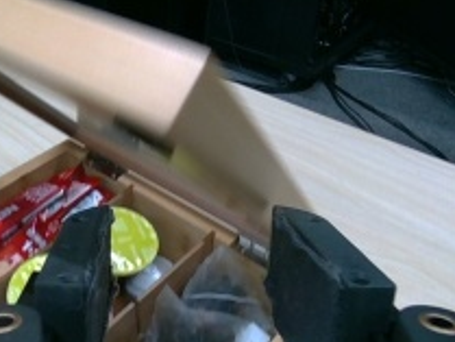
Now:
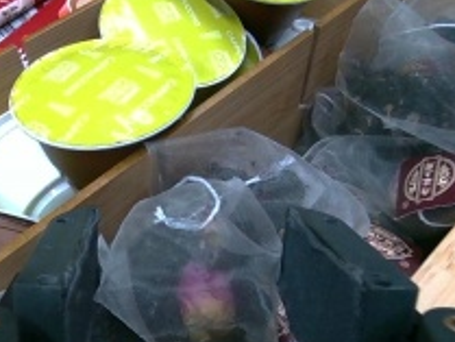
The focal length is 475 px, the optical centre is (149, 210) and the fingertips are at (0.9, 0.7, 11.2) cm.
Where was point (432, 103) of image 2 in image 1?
out of view
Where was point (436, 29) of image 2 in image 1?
[211, 297]
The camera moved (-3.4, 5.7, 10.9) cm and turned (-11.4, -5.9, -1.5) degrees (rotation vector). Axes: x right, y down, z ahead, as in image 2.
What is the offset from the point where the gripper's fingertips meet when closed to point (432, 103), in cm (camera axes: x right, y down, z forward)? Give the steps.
Same point in image 1: out of view, so can't triangulate
Depth ≈ 13.7 cm
Right of the camera = (x − centre x) × depth ÷ focal length = (432 − 149) × 13.7 ÷ 475 = 8.2 cm
Down from the camera = (y − centre y) × depth ÷ focal length = (103 − 210) × 13.7 ÷ 475 = -3.1 cm
Offset = (right, down, depth) − fingertips = (8.2, -3.1, 13.7) − (0.9, 0.7, 11.2) = (7.3, -3.8, 2.5) cm
Between the fingers? no
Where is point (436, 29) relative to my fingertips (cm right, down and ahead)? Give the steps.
Same point in image 1: (211, 297)
Lens distortion: small
Without the rotation = (211, 297) rotated by (11.4, 5.9, 1.5) degrees = (259, 204)
Shift in x = 259 − 436 = -177 px
Pixels from centre = 259 − 149 = 110 px
Depth = (focal length × move right − pixels from centre × move ahead) ÷ shift = (475 × (-3.4) − 110 × 10.9) ÷ (-177) = (-1615 − 1199) ÷ (-177) = -2814 ÷ (-177) = 15.9 cm
Right of the camera = (x − centre x) × depth ÷ focal length = (436 − 149) × 15.9 ÷ 475 = 9.6 cm
Down from the camera = (y − centre y) × depth ÷ focal length = (29 − 210) × 15.9 ÷ 475 = -6.1 cm
Offset = (right, down, depth) − fingertips = (9.6, -6.1, 15.9) − (0.9, 0.7, 11.2) = (8.7, -6.8, 4.7) cm
Between the fingers? no
